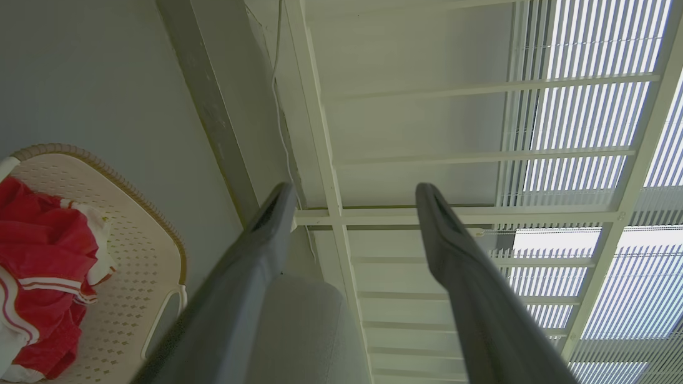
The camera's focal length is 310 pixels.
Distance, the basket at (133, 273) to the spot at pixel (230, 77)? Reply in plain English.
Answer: Measured point to point, the basket at (133, 273) and the spot at pixel (230, 77) are 46.8 cm apart.
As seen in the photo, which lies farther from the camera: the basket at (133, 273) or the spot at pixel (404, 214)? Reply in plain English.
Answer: Of the pair the basket at (133, 273) and the spot at pixel (404, 214), the one farther out is the spot at pixel (404, 214).
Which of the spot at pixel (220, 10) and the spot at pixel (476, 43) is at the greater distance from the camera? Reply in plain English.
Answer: Checking the spot at pixel (220, 10) against the spot at pixel (476, 43), the farther from the camera turns out to be the spot at pixel (476, 43).
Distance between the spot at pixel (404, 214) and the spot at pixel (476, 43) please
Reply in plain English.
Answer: Going straight from the spot at pixel (404, 214) to the spot at pixel (476, 43) covers 54.4 cm.
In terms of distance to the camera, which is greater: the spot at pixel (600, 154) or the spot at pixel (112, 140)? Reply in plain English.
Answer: Comparing how far the spot at pixel (600, 154) and the spot at pixel (112, 140) are from the camera, the farther is the spot at pixel (600, 154).
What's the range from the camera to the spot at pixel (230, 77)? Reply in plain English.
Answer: The depth of the spot at pixel (230, 77) is 71.1 cm.
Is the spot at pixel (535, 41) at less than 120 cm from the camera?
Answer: Yes.
